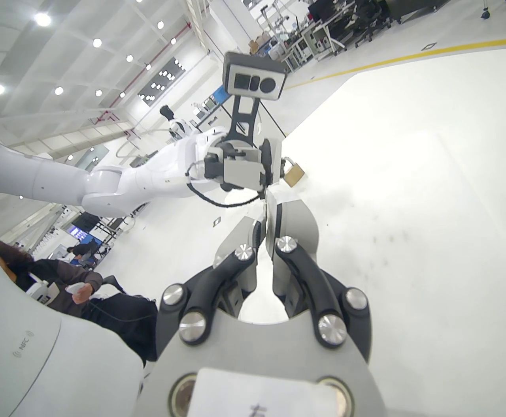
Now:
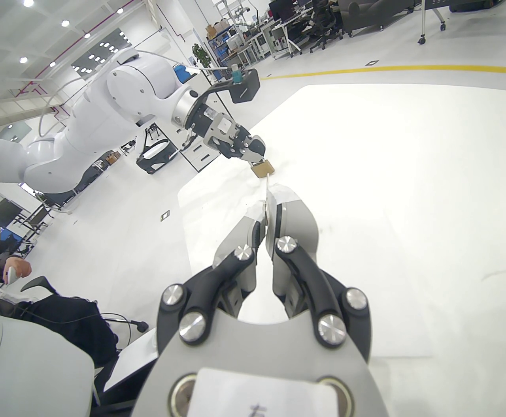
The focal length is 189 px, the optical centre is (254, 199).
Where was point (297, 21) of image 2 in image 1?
[339, 18]
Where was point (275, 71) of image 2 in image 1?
[319, 73]
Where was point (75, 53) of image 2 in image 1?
[140, 83]
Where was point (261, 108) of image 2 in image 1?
[304, 111]
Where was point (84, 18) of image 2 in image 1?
[145, 51]
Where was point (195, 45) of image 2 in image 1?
hidden
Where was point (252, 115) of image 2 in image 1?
[294, 120]
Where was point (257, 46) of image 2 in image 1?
[299, 51]
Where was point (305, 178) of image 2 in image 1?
[362, 173]
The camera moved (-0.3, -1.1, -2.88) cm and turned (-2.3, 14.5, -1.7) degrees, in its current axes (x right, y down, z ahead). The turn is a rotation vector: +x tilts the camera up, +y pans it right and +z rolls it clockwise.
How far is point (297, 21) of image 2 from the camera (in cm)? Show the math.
In image 1: (339, 18)
Lens distortion: too large to triangulate
Depth ≈ 413.7 cm
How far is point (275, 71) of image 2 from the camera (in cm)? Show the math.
In image 1: (319, 73)
Lens distortion: small
Corrected for the turn = (319, 73) rotated by (2.3, -14.5, 1.7) degrees = (273, 70)
Shift in x = 273 − 275 = -2 px, too small to triangulate
Depth ≈ 432.8 cm
